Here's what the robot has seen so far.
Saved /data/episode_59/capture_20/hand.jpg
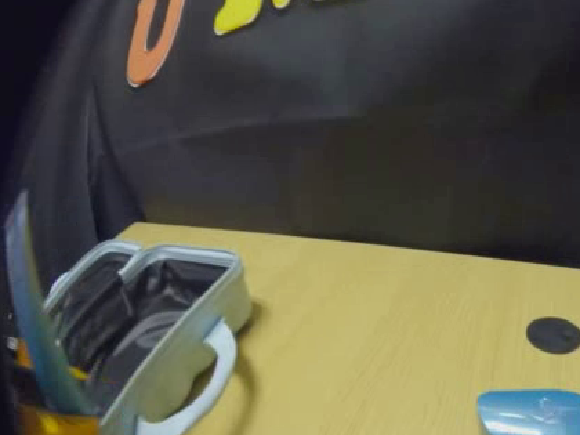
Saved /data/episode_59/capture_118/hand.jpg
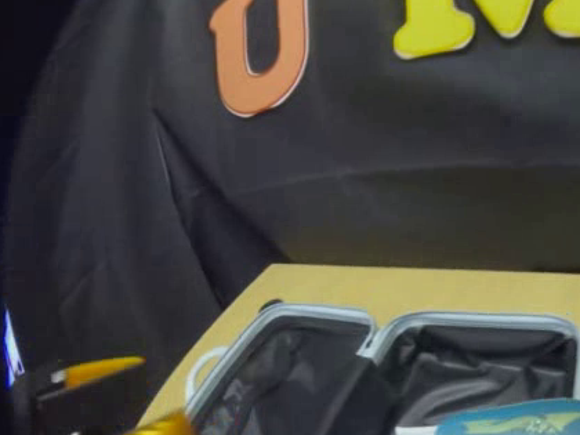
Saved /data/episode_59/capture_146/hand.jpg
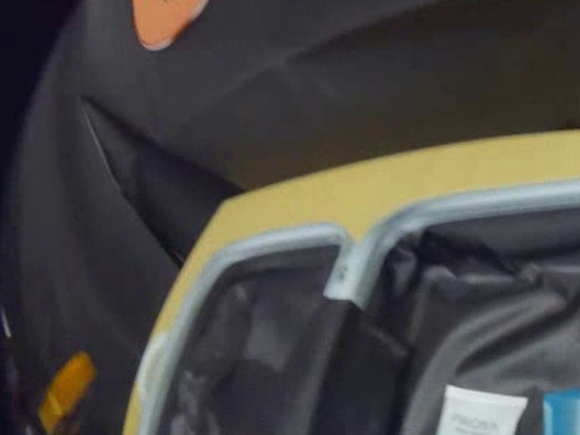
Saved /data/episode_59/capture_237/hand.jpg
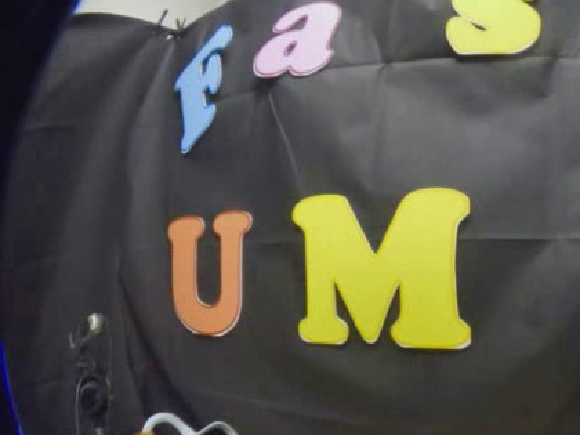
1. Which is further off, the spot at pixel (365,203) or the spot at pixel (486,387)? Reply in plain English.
The spot at pixel (365,203) is the more distant one.
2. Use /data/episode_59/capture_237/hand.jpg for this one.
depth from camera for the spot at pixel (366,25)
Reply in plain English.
About 0.922 meters.
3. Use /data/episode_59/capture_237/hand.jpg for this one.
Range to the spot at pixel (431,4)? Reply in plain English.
I'd say 0.841 meters.
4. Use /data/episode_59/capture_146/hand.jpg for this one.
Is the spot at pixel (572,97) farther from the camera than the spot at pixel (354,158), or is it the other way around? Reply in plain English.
The spot at pixel (354,158) is the farther one.
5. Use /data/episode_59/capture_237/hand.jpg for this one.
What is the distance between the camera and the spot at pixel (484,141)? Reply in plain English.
0.757 meters or so.
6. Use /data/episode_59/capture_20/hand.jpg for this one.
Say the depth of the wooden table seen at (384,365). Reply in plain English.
0.371 meters or so.
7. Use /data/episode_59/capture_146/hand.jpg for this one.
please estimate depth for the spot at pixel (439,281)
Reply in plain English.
0.343 meters.
